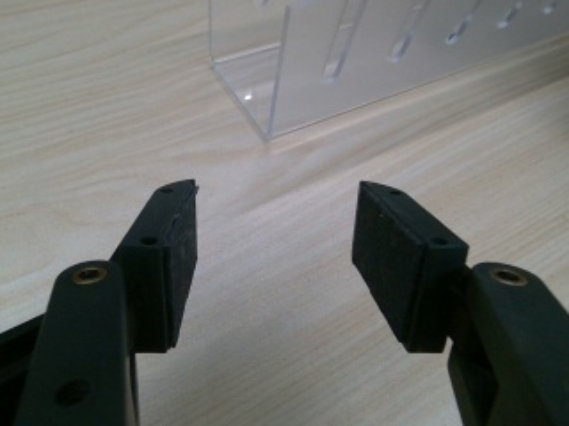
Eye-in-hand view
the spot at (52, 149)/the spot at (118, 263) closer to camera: The spot at (118, 263).
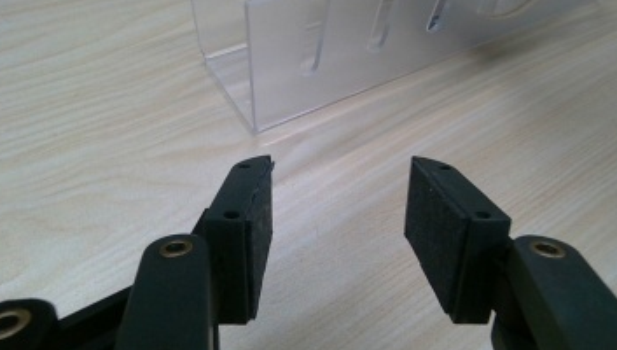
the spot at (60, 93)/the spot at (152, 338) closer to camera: The spot at (152, 338).
